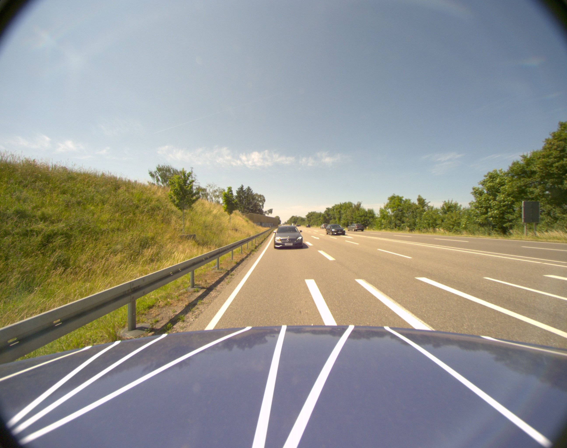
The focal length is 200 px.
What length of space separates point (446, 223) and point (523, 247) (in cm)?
1689

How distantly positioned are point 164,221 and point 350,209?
49526mm

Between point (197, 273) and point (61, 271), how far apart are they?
6975 mm

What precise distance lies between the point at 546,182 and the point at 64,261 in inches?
1195

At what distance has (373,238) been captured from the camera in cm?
2053

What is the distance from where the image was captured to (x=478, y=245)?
1288 cm

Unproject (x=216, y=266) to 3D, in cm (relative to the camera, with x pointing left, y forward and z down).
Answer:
(236, 688, 140)

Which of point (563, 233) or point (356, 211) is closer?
point (563, 233)

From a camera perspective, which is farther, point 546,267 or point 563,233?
point 563,233

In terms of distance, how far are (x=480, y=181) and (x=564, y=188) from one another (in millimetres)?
7669

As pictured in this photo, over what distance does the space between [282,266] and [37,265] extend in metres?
9.12

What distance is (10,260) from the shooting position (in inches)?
275

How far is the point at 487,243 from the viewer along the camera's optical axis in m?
13.4

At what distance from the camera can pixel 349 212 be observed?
56.1 m

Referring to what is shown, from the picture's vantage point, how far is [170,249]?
1248 centimetres

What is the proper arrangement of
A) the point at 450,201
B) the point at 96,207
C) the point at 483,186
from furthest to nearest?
the point at 450,201 > the point at 483,186 > the point at 96,207

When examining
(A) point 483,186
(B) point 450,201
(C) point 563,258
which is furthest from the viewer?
(B) point 450,201

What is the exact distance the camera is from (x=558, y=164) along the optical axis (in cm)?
1402

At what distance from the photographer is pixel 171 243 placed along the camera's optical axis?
13.4 metres

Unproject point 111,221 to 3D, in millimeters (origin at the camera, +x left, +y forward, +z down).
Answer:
(10229, 11797, -311)

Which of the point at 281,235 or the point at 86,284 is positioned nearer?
the point at 86,284

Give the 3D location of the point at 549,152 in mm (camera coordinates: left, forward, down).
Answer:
(-20346, 15281, -5648)

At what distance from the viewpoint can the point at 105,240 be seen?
10.4 metres
